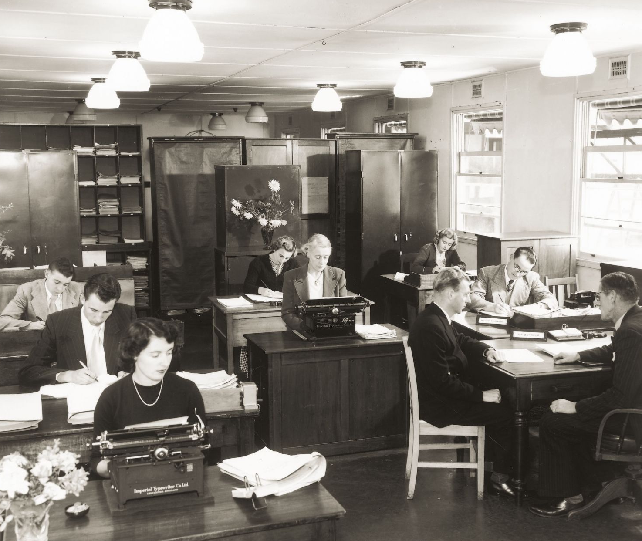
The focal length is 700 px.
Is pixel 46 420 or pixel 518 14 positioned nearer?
pixel 46 420

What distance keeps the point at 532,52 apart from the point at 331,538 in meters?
5.04

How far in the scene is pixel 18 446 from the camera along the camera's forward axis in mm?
3177

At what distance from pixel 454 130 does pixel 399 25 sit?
413 centimetres

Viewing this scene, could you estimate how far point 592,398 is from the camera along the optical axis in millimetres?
3839

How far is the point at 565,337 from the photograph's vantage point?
4668 mm

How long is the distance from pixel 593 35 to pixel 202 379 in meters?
3.93

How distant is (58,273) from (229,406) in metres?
2.27

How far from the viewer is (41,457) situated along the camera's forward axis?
6.97 feet

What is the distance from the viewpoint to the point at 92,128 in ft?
31.4

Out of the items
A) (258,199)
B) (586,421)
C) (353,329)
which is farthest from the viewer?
(258,199)

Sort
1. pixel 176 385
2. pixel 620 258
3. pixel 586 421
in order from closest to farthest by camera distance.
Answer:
pixel 176 385 → pixel 586 421 → pixel 620 258

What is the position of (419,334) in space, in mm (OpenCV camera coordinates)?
(586, 381, 4144)

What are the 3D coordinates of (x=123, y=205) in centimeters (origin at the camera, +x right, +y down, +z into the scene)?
(-321, -106, 1134)

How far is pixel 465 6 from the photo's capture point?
4.27 m

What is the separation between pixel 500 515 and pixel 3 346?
342 centimetres

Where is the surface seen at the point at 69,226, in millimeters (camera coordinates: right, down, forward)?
(-3015, -526, 8383)

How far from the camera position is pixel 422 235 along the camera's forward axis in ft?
29.8

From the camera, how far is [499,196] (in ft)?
27.1

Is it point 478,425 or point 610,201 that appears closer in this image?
point 478,425

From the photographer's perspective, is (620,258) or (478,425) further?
(620,258)

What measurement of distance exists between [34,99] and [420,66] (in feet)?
22.2

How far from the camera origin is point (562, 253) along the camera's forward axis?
272 inches
